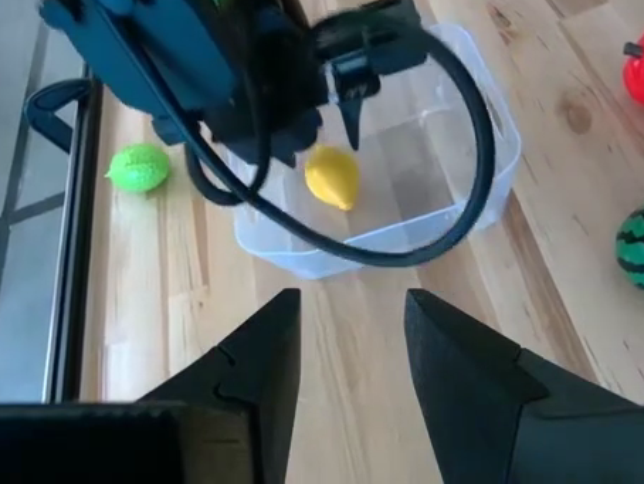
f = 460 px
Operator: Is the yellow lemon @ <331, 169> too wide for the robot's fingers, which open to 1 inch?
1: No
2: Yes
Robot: 2
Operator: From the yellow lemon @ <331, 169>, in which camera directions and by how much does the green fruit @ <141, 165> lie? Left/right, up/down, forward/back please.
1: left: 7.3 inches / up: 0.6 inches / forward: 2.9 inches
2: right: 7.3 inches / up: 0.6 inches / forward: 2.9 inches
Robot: 1
